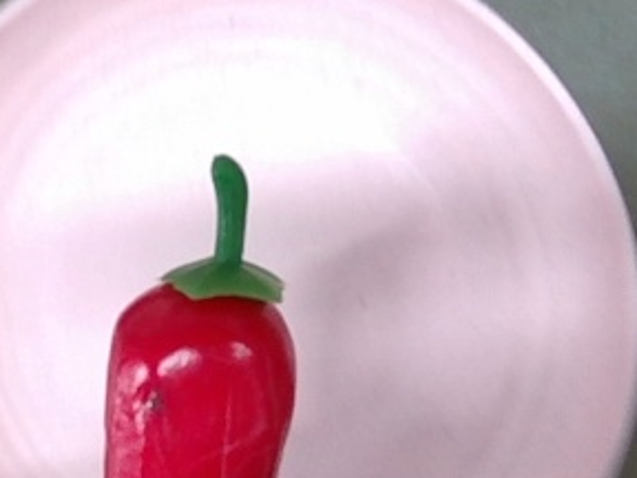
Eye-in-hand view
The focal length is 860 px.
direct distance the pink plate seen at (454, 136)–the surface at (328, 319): 5.8 cm
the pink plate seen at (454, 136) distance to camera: 21.9 cm
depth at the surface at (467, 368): 22.7 cm
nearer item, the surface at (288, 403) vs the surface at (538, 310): the surface at (288, 403)
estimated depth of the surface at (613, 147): 22.1 cm
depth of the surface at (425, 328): 22.7 cm
